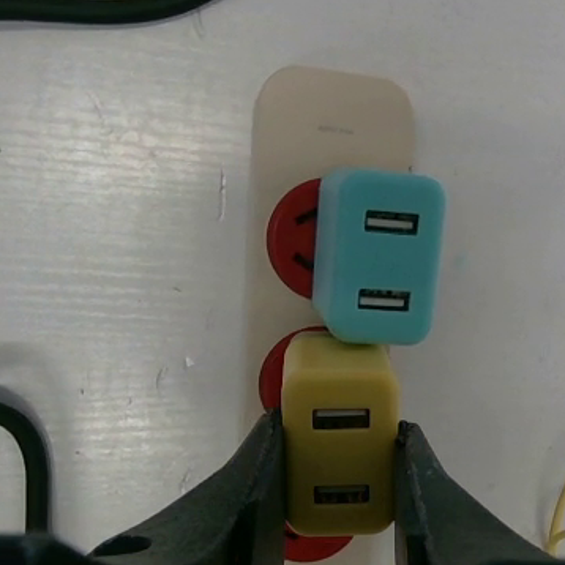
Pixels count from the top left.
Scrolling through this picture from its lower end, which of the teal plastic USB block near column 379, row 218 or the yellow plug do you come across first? the yellow plug
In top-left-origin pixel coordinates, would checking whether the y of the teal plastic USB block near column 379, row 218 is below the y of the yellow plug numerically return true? yes
